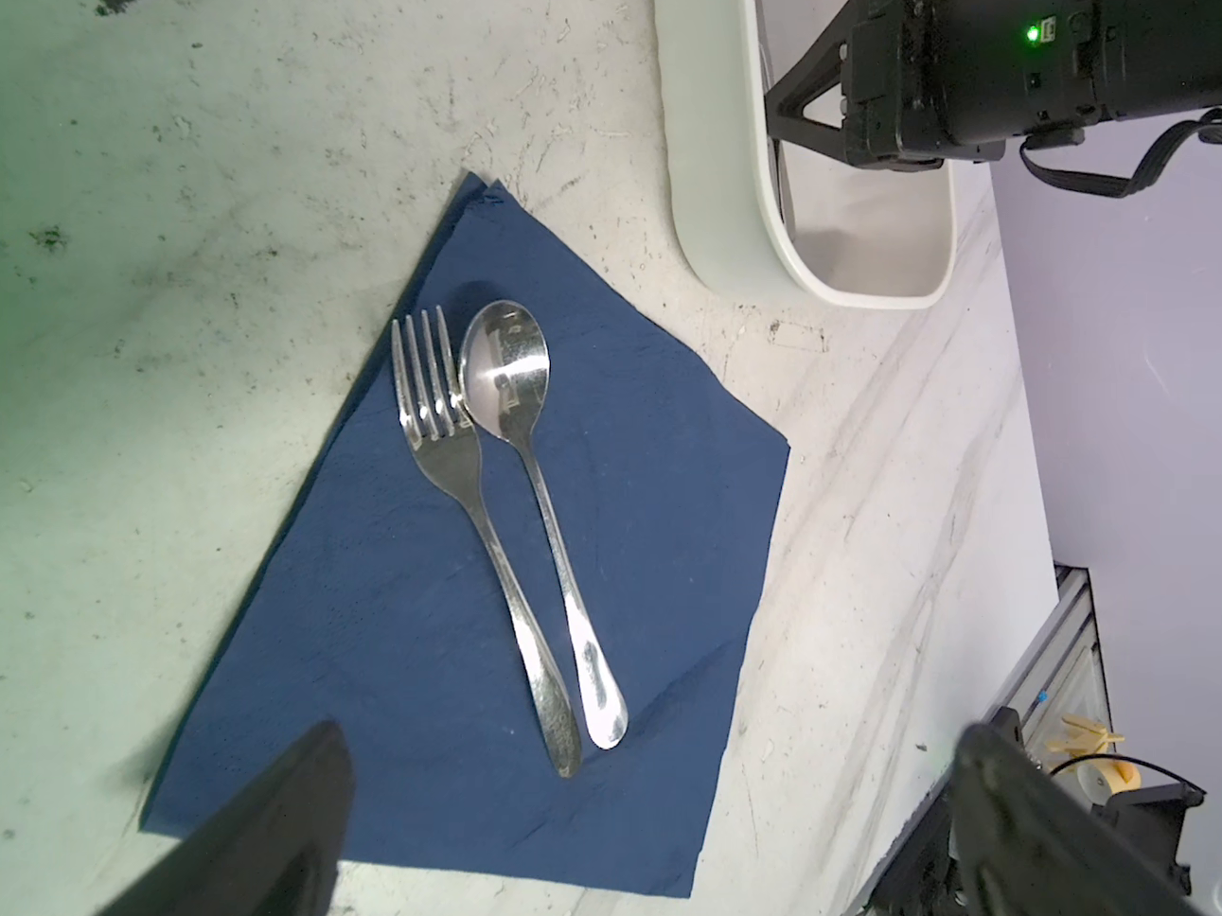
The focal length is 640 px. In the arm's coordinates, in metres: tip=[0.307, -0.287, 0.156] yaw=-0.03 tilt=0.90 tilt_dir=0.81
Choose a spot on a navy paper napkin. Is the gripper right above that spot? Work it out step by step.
Navy paper napkin: pixel (398, 606)
Going straight down, the gripper lands at: (367, 634)
Gap right in the image ≈ 0.009 m
Gap up in the image ≈ 0.006 m
Image right, in the arm's axes = (cos(yaw), sin(yaw)) = (cos(-0.03), sin(-0.03)) = (1.000, -0.030)
Image up, in the arm's axes = (-sin(yaw), cos(yaw)) = (0.030, 1.000)
Move = gap right × image right + gap up × image up = 0.009 × (1.000, -0.030) + 0.006 × (0.030, 1.000) = (0.009, 0.006) m
Goal = tip + move = (0.307, -0.287) + (0.009, 0.006) = (0.316, -0.281) m
Distance to move = √(0.009² + 0.006²) = 0.011 m
Lined up (within 0.02 m)? 0.011 < 0.02, so yes
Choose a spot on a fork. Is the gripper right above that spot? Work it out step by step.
Fork: pixel (456, 459)
Going straight down, the gripper lands at: (367, 634)
Gap right in the image ≈ 0.024 m
Gap up in the image ≈ 0.050 m
Image right, in the arm's axes = (cos(yaw), sin(yaw)) = (cos(-0.03), sin(-0.03)) = (1.000, -0.030)
Image up, in the arm's axes = (-sin(yaw), cos(yaw)) = (0.030, 1.000)
Move = gap right × image right + gap up × image up = 0.024 × (1.000, -0.030) + 0.050 × (0.030, 1.000) = (0.026, 0.049) m
Goal = tip + move = (0.307, -0.287) + (0.026, 0.049) = (0.333, -0.238) m
Distance to move = √(0.026² + 0.049²) = 0.055 m
Lined up (within 0.02 m)? 0.055 ≥ 0.02, so no
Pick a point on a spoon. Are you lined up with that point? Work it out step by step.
Spoon: pixel (504, 369)
Going straight down, the gripper lands at: (367, 634)
Gap right in the image ≈ 0.036 m
Gap up in the image ≈ 0.079 m
Image right, in the arm's axes = (cos(yaw), sin(yaw)) = (cos(-0.03), sin(-0.03)) = (1.000, -0.030)
Image up, in the arm's axes = (-sin(yaw), cos(yaw)) = (0.030, 1.000)
Move = gap right × image right + gap up × image up = 0.036 × (1.000, -0.030) + 0.079 × (0.030, 1.000) = (0.038, 0.078) m
Goal = tip + move = (0.307, -0.287) + (0.038, 0.078) = (0.345, -0.209) m
Distance to move = √(0.038² + 0.078²) = 0.087 m
Lined up (within 0.02 m)? 0.087 ≥ 0.02, so no
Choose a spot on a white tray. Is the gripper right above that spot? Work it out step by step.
White tray: pixel (712, 85)
Going straight down, the gripper lands at: (367, 634)
Gap right in the image ≈ 0.106 m
Gap up in the image ≈ 0.191 m
Image right, in the arm's axes = (cos(yaw), sin(yaw)) = (cos(-0.03), sin(-0.03)) = (1.000, -0.030)
Image up, in the arm's axes = (-sin(yaw), cos(yaw)) = (0.030, 1.000)
Move = gap right × image right + gap up × image up = 0.106 × (1.000, -0.030) + 0.191 × (0.030, 1.000) = (0.112, 0.188) m
Goal = tip + move = (0.307, -0.287) + (0.112, 0.188) = (0.419, -0.099) m
Distance to move = √(0.112² + 0.188²) = 0.219 m
Lined up (within 0.02 m)? 0.219 ≥ 0.02, so no
